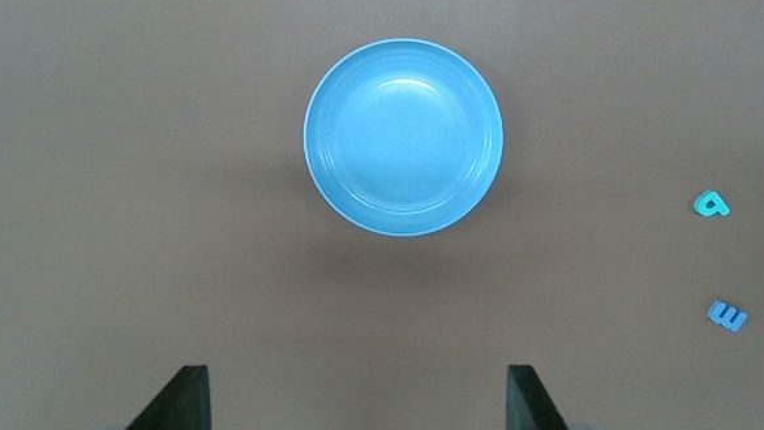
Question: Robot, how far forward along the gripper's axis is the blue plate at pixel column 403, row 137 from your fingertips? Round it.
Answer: 36 cm along the approach axis.

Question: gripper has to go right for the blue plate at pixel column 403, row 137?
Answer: Yes.

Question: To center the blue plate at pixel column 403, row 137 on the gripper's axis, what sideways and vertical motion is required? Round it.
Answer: Go 2 cm right and 8 cm up.

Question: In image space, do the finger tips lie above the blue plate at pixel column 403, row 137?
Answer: No.

